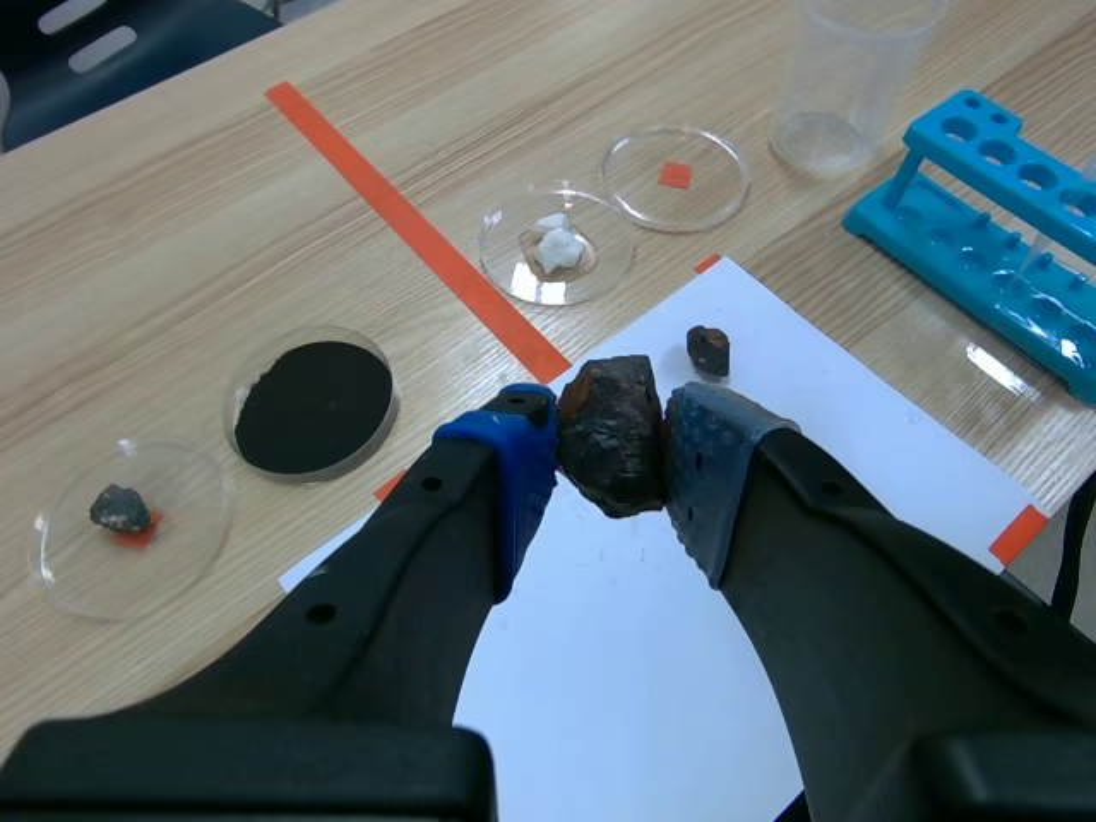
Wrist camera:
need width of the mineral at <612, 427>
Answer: 22 millimeters
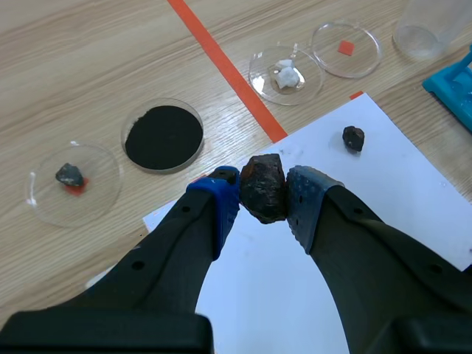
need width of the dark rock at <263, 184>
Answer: 22 millimeters
